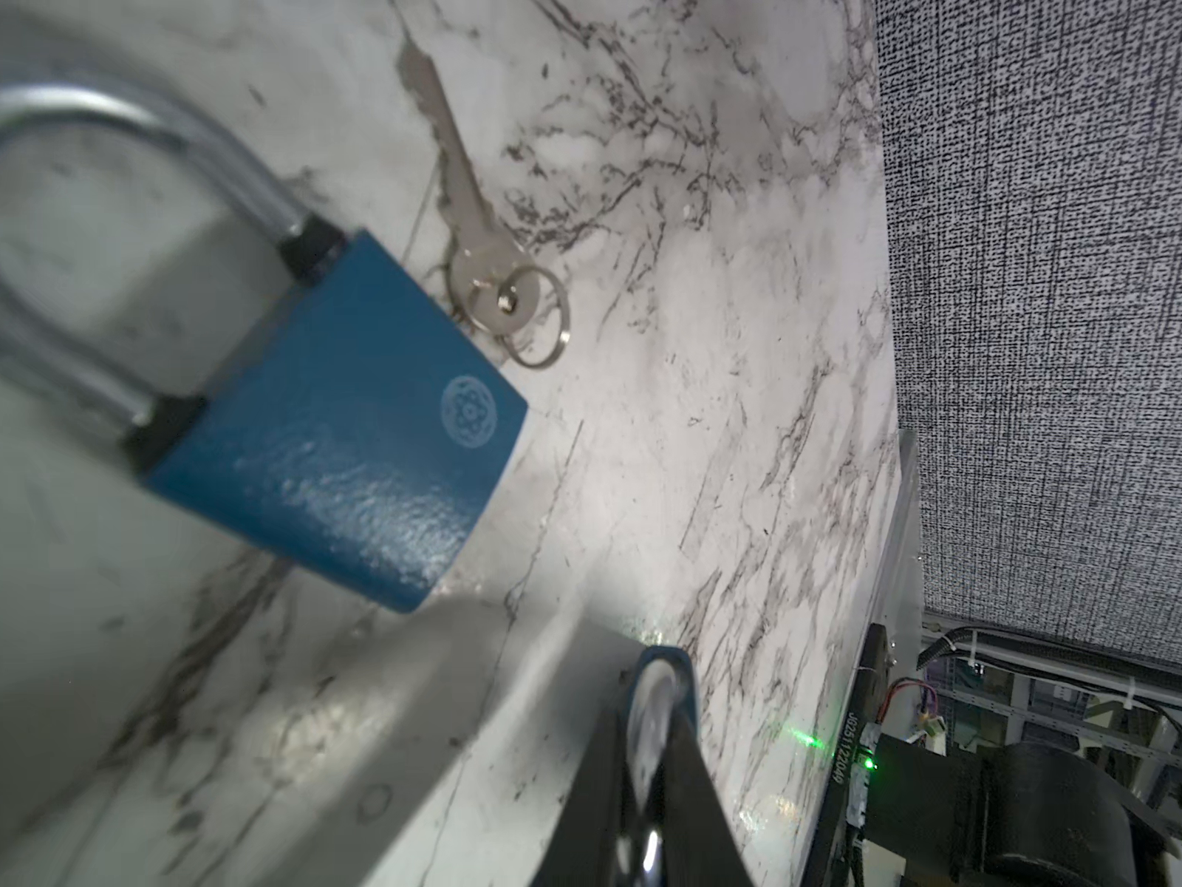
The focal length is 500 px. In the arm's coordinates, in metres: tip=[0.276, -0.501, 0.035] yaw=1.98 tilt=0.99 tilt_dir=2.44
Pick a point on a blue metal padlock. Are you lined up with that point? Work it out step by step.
Blue metal padlock: pixel (339, 451)
Where the gripper would land, going straight down: (541, 697)
Error right in the picture ≈ -0.045 m
Error up in the picture ≈ 0.054 m
Picture right, in the arm's axes = (cos(yaw), sin(yaw)) = (cos(1.98), sin(1.98)) = (-0.398, 0.917)
Picture up, in the arm's axes = (-sin(yaw), cos(yaw)) = (-0.917, -0.398)
Move = error right * picture right + error up * picture up = -0.045 * (-0.398, 0.917) + 0.054 * (-0.917, -0.398) = (-0.032, -0.063) m
Goal = tip + move = (0.276, -0.501) + (-0.032, -0.063) = (0.244, -0.564) m
Distance to move = sqrt((-0.032)^2 + (-0.063)^2) = 0.071 m
Lined up (within 0.02 m)? 0.071 >= 0.02, so no
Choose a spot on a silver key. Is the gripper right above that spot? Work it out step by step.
Silver key: pixel (487, 256)
Where the gripper would land, going straight down: (541, 697)
Error right in the picture ≈ -0.015 m
Error up in the picture ≈ 0.084 m
Picture right, in the arm's axes = (cos(yaw), sin(yaw)) = (cos(1.98), sin(1.98)) = (-0.398, 0.917)
Picture up, in the arm's axes = (-sin(yaw), cos(yaw)) = (-0.917, -0.398)
Move = error right * picture right + error up * picture up = -0.015 * (-0.398, 0.917) + 0.084 * (-0.917, -0.398) = (-0.071, -0.047) m
Goal = tip + move = (0.276, -0.501) + (-0.071, -0.047) = (0.205, -0.548) m
Distance to move = sqrt((-0.071)^2 + (-0.047)^2) = 0.085 m
Lined up (within 0.02 m)? 0.085 >= 0.02, so no
